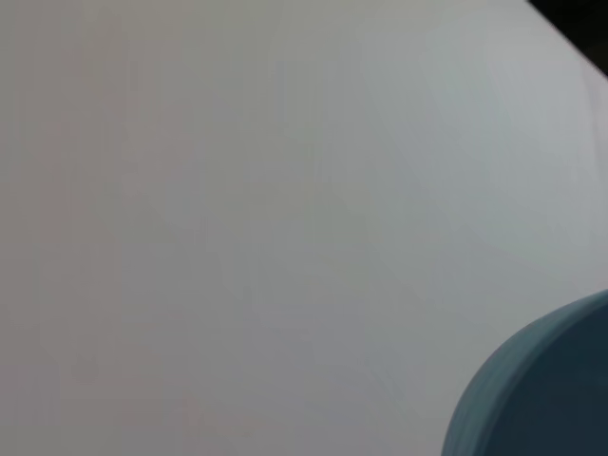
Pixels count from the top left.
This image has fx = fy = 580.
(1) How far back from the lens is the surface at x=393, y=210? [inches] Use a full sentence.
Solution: In this image, the depth of the surface at x=393, y=210 is roughly 19.6in.
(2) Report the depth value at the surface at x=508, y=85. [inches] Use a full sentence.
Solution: In camera coordinates, the surface at x=508, y=85 has a depth of 24.6in.
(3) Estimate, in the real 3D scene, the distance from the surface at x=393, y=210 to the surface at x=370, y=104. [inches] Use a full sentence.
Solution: The distance of the surface at x=393, y=210 from the surface at x=370, y=104 is about 3.9in.
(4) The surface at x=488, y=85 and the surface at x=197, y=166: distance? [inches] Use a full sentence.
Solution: The Euclidean distance from the surface at x=488, y=85 to the surface at x=197, y=166 measures 13.7in.
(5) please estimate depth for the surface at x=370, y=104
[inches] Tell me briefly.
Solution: The camera is separated from the surface at x=370, y=104 by 20.4in.
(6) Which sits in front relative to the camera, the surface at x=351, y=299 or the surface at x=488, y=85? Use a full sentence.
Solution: In this photo, of the surface at x=351, y=299 and the surface at x=488, y=85, the one closer to the camera is the surface at x=351, y=299.
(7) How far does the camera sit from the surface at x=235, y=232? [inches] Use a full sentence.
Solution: The range from the camera to the surface at x=235, y=232 is 16.5in.
